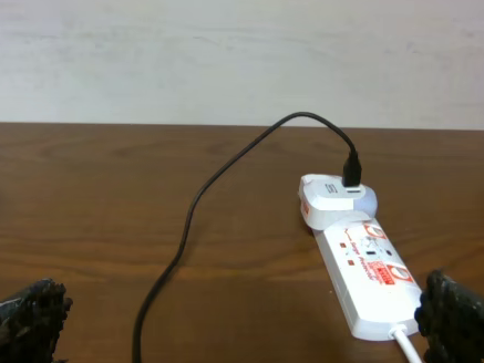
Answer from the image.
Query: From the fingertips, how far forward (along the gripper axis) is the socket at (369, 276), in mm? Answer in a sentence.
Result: Along where the gripper points, the separation between its tips and the socket at (369, 276) is 163 millimeters.
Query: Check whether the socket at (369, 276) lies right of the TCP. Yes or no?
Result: yes
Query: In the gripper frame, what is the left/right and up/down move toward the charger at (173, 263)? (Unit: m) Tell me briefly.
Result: You'd move 0.06 meters to the left and 0.13 meters down.
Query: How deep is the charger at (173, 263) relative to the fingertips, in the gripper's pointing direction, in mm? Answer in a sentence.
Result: The along-axis distance from the fingertips to the charger at (173, 263) works out to 194 millimeters.
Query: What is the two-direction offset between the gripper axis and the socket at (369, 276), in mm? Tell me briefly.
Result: You'd move 110 millimeters to the right and 122 millimeters down.
